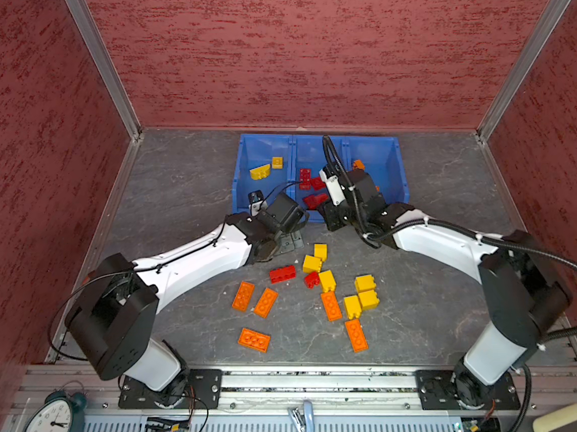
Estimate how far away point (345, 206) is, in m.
0.79
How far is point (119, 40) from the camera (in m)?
1.02
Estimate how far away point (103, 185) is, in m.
1.10
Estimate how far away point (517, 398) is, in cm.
74.9
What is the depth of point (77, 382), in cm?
74.7
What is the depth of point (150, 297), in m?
0.44
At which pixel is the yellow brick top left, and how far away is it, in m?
(256, 174), 1.095 m
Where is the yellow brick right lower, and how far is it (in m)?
(369, 299), 0.855 m
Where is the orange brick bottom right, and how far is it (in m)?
(359, 340), 0.817 m
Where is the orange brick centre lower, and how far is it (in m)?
(330, 302), 0.872 m
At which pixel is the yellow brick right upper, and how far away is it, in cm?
(363, 283), 88.7 cm
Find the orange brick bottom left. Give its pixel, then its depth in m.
(248, 338), 0.814 m
